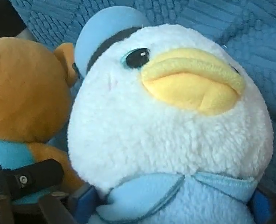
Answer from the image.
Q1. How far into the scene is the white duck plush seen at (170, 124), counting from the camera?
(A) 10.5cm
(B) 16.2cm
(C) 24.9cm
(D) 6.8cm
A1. (A)

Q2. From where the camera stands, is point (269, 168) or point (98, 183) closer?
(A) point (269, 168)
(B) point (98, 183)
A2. (B)

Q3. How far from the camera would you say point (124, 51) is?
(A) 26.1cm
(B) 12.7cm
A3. (B)

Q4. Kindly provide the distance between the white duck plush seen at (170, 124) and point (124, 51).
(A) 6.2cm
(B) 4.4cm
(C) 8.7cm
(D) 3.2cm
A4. (B)

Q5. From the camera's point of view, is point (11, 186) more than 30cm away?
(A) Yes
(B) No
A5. (B)

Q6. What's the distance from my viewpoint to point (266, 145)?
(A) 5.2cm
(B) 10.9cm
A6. (B)

